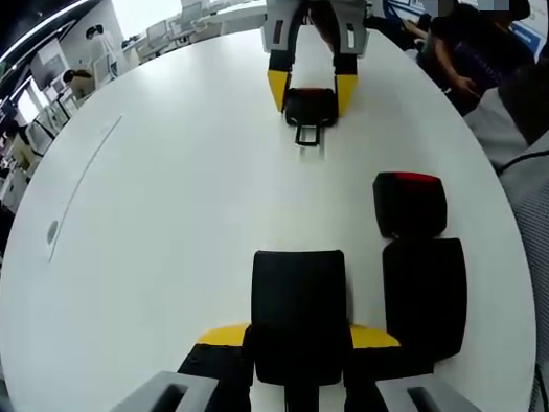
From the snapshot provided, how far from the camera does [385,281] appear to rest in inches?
4.45

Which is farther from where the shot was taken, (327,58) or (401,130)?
(327,58)

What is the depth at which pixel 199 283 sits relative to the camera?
149mm

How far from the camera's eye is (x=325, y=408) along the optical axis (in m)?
0.09

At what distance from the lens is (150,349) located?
125 millimetres

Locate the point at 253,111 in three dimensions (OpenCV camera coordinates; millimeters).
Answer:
(-26, -111, 245)

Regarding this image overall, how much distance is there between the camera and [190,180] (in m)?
0.20

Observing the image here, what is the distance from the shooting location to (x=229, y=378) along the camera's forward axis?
0.191ft

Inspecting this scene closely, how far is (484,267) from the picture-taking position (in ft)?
0.39

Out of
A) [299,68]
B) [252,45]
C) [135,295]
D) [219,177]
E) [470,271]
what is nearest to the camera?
[470,271]

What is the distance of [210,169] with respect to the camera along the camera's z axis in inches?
8.02

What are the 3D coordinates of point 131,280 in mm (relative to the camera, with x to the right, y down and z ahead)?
(-126, 61, 156)

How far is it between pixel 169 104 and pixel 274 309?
334 mm

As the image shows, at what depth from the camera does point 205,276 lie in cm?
15.1

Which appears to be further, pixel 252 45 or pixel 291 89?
pixel 252 45

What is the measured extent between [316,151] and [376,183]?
2.77 inches

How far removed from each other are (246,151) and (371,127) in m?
0.13

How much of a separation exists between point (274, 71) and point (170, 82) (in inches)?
10.94

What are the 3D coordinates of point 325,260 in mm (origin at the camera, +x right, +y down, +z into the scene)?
(27, 29, 114)

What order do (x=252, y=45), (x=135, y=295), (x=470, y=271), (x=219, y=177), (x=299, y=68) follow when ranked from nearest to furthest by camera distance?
(x=470, y=271)
(x=135, y=295)
(x=219, y=177)
(x=299, y=68)
(x=252, y=45)

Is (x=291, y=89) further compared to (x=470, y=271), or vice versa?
(x=291, y=89)

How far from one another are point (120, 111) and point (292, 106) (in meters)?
0.37

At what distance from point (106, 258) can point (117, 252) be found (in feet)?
0.06
